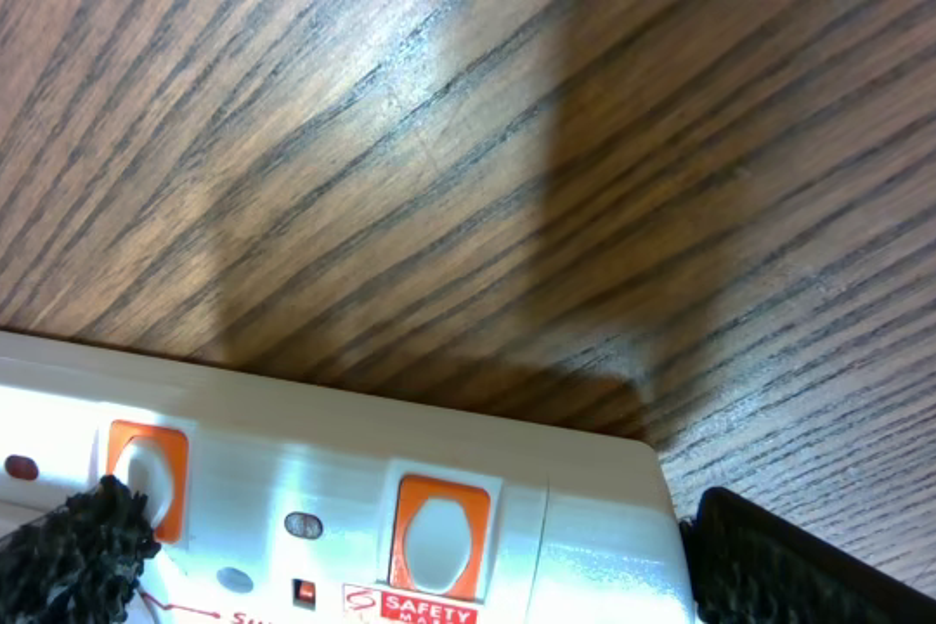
Find the gripper displacement, left-right and up-down in the camera view, that aligns it with the white power strip at column 274, row 460.
left: 2.4 cm and up: 1.0 cm
What distance lies between the orange switch at column 441, row 531 and the tips of the gripper?
about 0.5 cm
